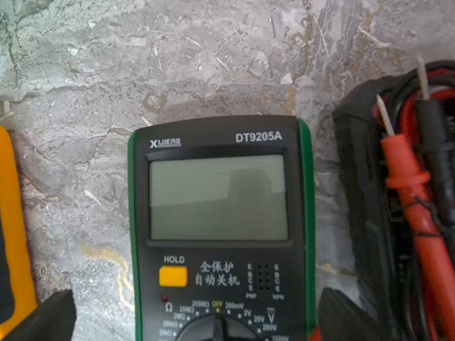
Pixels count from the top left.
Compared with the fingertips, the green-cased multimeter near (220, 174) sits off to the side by 9mm right.
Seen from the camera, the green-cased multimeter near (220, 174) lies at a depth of 125mm.
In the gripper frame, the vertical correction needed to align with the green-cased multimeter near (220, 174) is 25mm up.
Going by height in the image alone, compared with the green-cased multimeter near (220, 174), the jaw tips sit lower.
